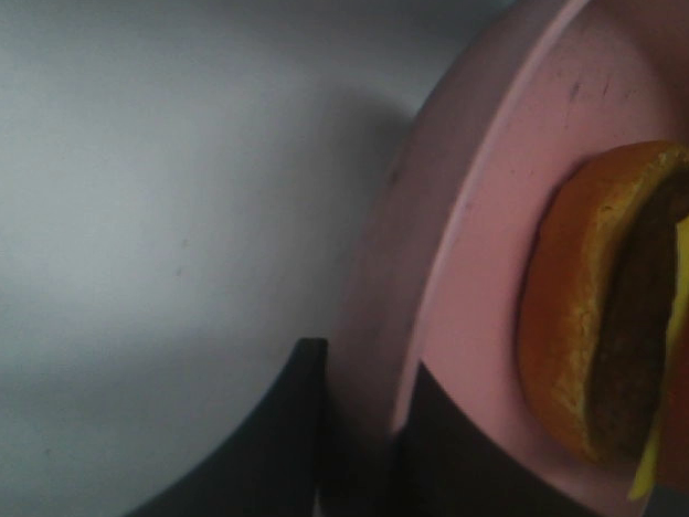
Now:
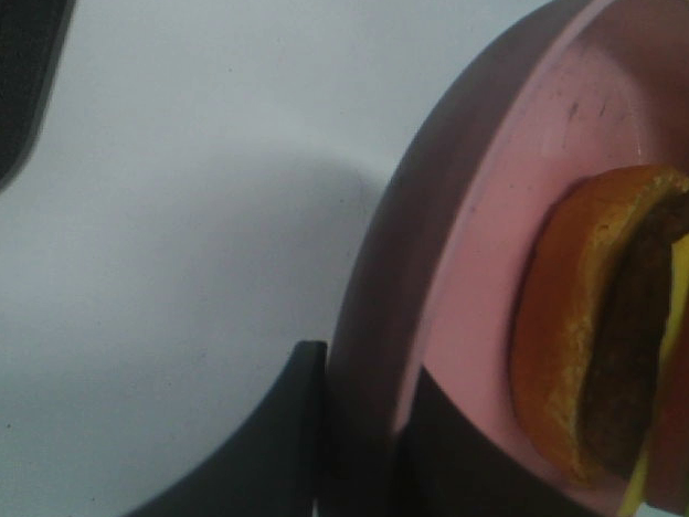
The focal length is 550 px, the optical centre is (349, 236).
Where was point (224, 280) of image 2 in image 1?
out of view
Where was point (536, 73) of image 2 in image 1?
moved
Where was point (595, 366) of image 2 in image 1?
moved
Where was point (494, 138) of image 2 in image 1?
moved
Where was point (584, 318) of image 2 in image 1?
moved
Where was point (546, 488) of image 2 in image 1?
on the gripper
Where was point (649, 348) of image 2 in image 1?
moved
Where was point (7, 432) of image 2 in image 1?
out of view
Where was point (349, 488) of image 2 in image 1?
on the gripper
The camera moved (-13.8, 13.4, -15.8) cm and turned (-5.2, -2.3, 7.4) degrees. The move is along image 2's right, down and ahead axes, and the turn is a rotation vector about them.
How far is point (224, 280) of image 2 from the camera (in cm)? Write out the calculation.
Match in image 1: out of view, so can't triangulate
Depth ≈ 27.1 cm
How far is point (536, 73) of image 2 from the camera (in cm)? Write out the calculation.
Match in image 1: it moved, so can't triangulate
Depth ≈ 8.7 cm
